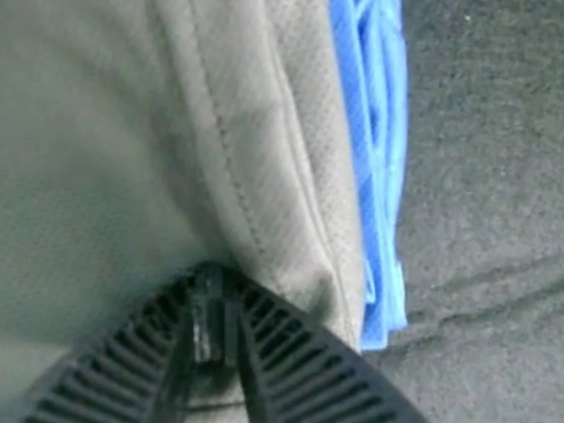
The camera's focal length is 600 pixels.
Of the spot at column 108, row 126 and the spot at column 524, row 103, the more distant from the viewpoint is the spot at column 524, row 103.
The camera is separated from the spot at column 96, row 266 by 12.1 centimeters.
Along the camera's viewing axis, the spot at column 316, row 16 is 10.9 centimeters out.
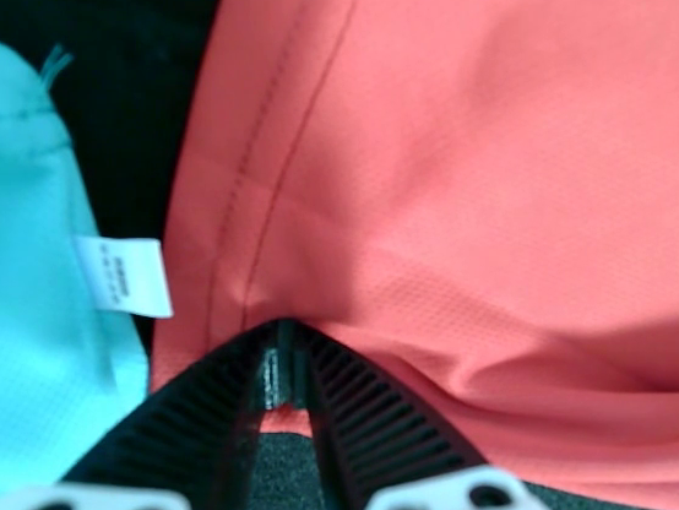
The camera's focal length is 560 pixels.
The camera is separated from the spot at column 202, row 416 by 9.3 centimeters.
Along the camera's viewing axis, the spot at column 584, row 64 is 11.3 centimeters out.
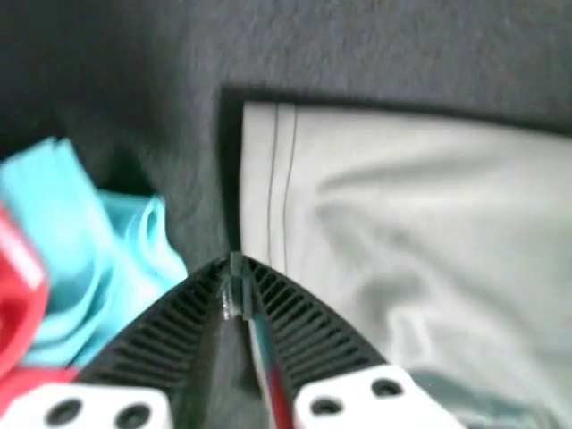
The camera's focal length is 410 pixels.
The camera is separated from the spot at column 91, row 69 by 15.5 centimeters.
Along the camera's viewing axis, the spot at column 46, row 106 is 16.1 centimeters out.
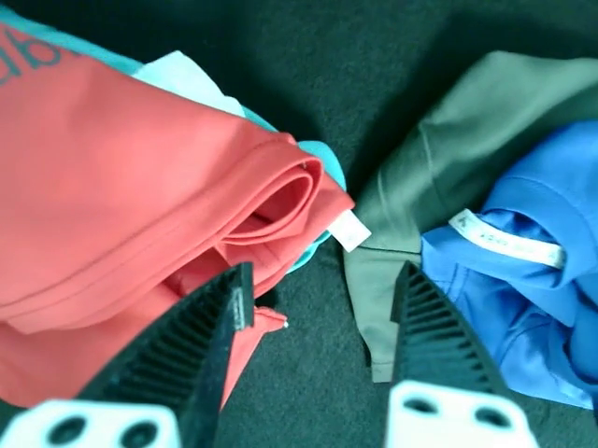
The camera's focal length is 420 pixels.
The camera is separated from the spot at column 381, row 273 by 23.1 centimeters.
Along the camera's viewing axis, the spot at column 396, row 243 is 22.6 centimeters out.
